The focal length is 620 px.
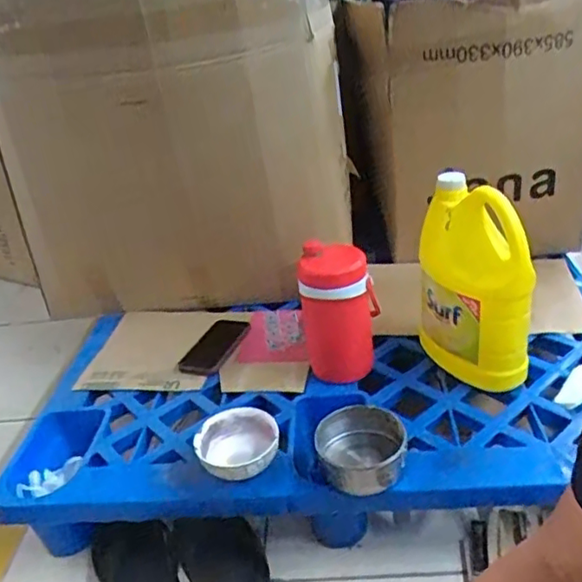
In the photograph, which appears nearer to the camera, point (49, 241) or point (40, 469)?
point (40, 469)

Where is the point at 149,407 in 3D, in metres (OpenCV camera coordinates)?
(-0.238, 0.196, 1.041)

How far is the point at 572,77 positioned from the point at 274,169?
1.849 ft

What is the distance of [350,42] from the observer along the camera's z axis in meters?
1.357

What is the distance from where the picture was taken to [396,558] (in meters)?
0.891

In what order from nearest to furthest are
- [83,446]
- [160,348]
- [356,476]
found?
[356,476] → [83,446] → [160,348]

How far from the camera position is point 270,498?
0.841 metres

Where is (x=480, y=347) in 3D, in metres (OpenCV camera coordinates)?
(0.280, 0.084, 0.917)

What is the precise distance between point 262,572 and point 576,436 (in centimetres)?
48.3

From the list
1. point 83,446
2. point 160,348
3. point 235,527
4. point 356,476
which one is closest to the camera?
point 356,476

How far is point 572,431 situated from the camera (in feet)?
2.837

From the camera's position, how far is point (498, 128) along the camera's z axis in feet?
3.706

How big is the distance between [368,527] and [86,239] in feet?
2.522

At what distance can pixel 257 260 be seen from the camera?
52.09 inches

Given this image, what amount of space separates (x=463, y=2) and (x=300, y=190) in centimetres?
44.0

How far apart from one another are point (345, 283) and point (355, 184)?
417 millimetres

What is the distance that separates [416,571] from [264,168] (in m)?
0.722

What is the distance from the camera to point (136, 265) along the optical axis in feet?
4.441

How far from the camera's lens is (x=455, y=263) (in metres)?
0.902

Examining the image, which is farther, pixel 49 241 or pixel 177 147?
pixel 49 241

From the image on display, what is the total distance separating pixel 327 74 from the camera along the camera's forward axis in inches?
43.41

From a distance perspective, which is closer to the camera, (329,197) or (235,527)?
(235,527)

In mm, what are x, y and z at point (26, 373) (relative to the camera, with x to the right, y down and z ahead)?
(-650, 203, 1521)
